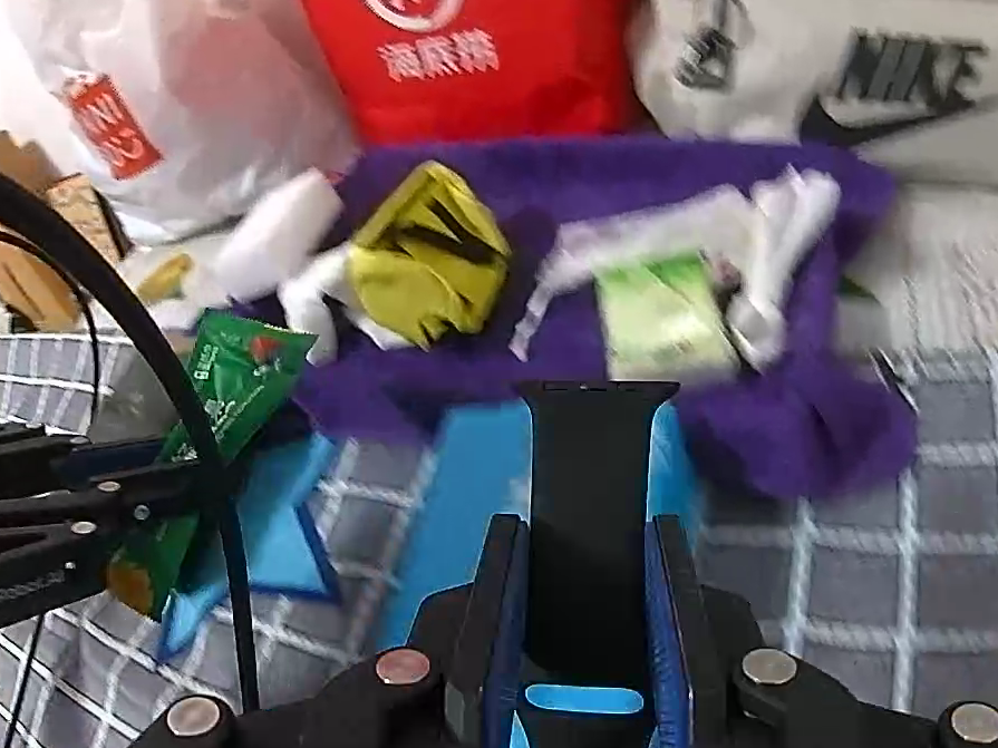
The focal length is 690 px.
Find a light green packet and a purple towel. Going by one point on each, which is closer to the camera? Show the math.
Light green packet: at (662, 317), depth ≈ 30.3 cm
Purple towel: at (796, 406), depth ≈ 24.7 cm
Depths: 24.7 < 30.3
Answer: purple towel
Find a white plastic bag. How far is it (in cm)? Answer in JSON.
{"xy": [149, 38], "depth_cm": 38.9}
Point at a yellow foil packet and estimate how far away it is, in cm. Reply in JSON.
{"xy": [434, 261], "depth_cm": 34.5}
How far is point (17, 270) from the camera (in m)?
0.814
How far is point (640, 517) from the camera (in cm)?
12.0
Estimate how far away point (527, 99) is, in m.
0.450
